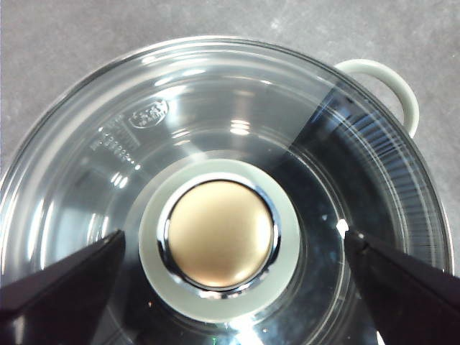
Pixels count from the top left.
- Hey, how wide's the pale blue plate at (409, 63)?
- Pale blue plate not visible.
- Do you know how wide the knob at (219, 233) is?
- Around 40mm.
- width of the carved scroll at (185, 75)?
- Not in this picture.
